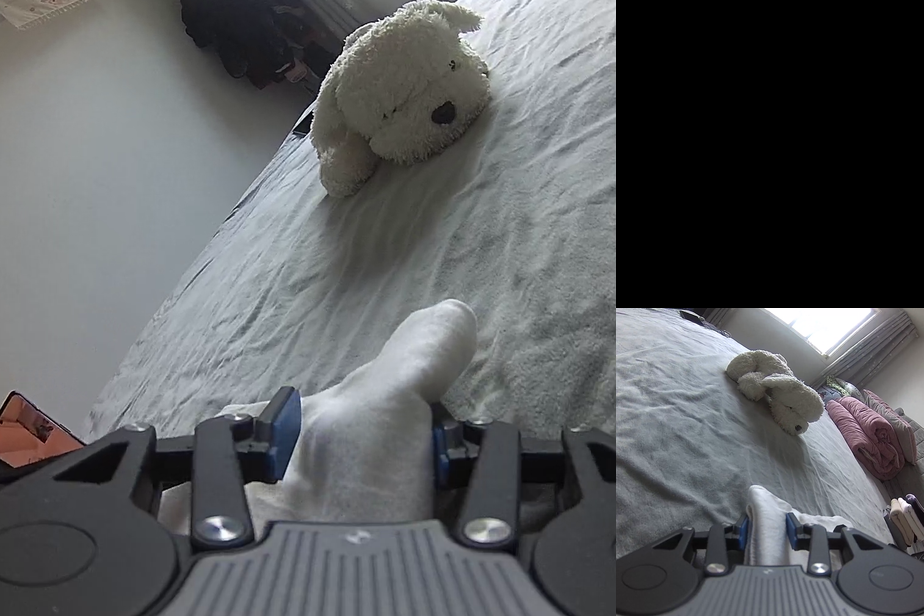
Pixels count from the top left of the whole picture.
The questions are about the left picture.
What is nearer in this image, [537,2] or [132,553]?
[132,553]

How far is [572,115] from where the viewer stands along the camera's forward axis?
0.206 metres

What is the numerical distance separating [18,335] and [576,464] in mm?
1754

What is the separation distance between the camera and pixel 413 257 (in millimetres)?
250

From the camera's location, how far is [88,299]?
1.620 meters

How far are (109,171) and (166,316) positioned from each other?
114.2 cm

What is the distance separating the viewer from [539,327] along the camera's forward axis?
14.1cm

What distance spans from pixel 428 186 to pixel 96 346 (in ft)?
5.234

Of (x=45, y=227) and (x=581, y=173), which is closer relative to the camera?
(x=581, y=173)

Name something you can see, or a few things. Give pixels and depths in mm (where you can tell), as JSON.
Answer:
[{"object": "phone", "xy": [26, 428], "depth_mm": 386}, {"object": "garment", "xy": [425, 354]}, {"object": "white plush dog", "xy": [400, 97], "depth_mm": 328}]

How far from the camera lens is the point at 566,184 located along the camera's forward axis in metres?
0.176

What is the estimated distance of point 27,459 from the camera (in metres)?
0.375

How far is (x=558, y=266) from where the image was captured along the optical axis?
0.151 meters

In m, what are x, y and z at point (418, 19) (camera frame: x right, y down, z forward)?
(0.082, -0.227, 0.298)

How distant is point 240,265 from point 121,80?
1781 millimetres

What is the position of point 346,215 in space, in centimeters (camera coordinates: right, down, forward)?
(3.4, -8.3, 40.2)

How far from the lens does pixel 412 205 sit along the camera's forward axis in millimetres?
300

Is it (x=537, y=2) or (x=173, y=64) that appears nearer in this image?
(x=537, y=2)
